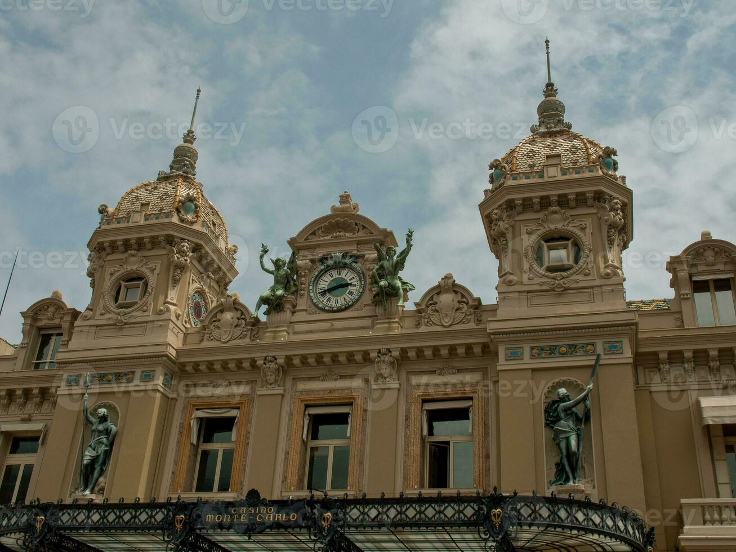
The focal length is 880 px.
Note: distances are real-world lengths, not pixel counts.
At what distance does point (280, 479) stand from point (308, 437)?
1475mm

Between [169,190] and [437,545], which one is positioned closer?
[437,545]

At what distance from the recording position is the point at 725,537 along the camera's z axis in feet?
64.0

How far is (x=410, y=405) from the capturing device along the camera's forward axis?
2372 centimetres

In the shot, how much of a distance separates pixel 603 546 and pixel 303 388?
937 cm

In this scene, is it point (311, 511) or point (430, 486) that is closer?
point (311, 511)

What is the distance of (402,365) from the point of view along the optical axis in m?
24.4

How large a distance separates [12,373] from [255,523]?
42.0 feet

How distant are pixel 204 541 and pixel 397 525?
16.0 ft

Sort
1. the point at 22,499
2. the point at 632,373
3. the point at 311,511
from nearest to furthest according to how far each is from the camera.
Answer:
the point at 311,511 < the point at 632,373 < the point at 22,499

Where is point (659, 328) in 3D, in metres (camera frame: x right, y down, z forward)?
(7.81, 1.41, 23.59)

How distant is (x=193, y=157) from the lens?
32.7m

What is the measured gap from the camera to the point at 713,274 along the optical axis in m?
24.2

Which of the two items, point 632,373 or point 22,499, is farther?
point 22,499

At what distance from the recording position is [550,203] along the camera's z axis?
82.3 feet

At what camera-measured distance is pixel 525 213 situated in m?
25.3

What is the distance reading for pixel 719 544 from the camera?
19438 mm

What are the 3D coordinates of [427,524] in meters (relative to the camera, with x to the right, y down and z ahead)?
(1.19, 4.98, 17.67)

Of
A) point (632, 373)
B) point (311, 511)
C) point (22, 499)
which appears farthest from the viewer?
point (22, 499)

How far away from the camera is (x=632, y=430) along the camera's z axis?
69.3 ft

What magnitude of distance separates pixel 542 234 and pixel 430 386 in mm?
5342

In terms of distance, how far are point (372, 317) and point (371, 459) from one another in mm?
4353

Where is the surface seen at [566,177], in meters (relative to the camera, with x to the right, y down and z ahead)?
(5.63, -2.80, 25.00)
